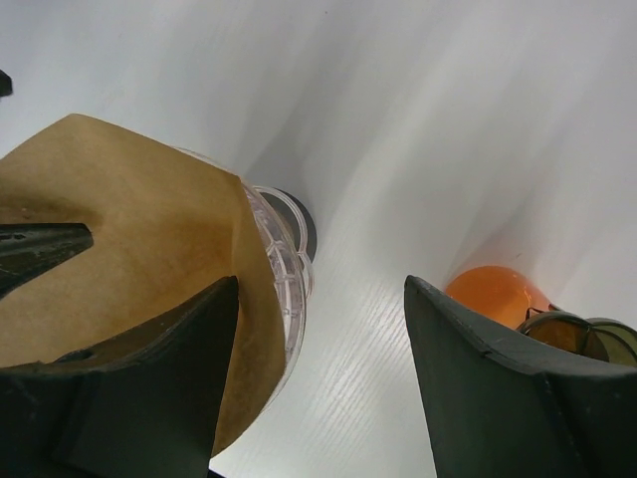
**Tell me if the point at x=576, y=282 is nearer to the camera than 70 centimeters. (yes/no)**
Yes.

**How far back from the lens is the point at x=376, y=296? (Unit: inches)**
13.3 inches.

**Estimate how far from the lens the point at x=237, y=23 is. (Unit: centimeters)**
31.6 centimeters.

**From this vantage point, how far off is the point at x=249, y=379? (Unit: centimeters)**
13.5 centimeters.

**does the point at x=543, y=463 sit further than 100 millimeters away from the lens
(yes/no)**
No.

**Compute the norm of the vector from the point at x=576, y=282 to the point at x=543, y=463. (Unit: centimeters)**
32.4 centimeters.

